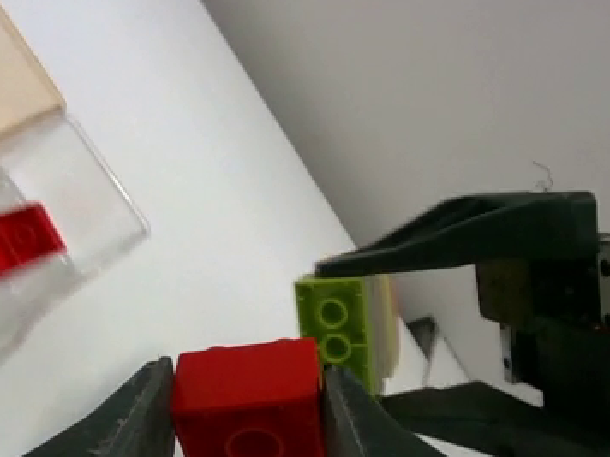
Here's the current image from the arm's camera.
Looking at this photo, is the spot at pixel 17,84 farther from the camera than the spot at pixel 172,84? no
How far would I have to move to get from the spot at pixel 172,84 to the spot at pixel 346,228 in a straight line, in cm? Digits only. 32.2
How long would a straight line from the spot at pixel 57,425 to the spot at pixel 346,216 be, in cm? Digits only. 53.1
